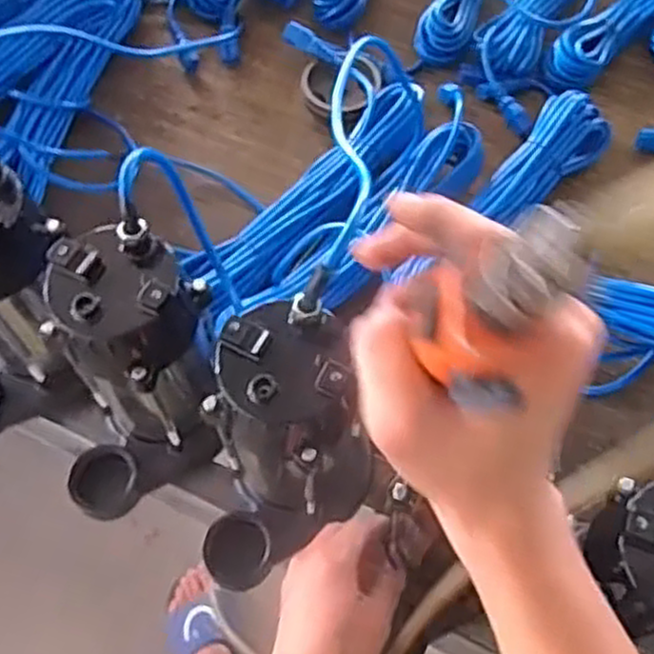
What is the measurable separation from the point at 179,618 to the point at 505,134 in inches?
39.57

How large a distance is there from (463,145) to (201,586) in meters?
0.97

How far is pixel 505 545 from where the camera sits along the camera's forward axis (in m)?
0.29

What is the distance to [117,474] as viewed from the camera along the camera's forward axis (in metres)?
0.66

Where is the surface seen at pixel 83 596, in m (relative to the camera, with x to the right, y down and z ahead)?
(-0.454, 0.500, 1.530)

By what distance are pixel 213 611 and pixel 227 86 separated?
90.9 centimetres

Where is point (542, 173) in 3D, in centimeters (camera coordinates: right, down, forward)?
(23.0, -16.4, 78.0)

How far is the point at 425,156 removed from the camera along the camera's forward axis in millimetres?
762

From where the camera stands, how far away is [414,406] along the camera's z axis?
0.27 m

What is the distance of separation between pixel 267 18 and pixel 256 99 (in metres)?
0.16

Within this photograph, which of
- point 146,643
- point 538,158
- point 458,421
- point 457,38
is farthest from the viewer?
point 146,643

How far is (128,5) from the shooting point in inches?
35.04

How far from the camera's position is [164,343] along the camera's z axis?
541 mm

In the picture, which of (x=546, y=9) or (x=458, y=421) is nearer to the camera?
(x=458, y=421)

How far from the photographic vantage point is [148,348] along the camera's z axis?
1.748 ft

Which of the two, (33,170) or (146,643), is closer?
(33,170)

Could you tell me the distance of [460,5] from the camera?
883 mm

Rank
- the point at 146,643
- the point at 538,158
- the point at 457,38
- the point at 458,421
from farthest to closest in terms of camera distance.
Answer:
the point at 146,643
the point at 457,38
the point at 538,158
the point at 458,421

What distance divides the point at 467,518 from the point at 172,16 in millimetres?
818

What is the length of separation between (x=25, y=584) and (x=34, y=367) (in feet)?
3.41

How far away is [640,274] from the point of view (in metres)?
0.79

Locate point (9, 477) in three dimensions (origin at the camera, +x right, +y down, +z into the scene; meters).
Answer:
(-0.608, 0.283, 1.555)

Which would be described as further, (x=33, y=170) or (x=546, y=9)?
(x=546, y=9)
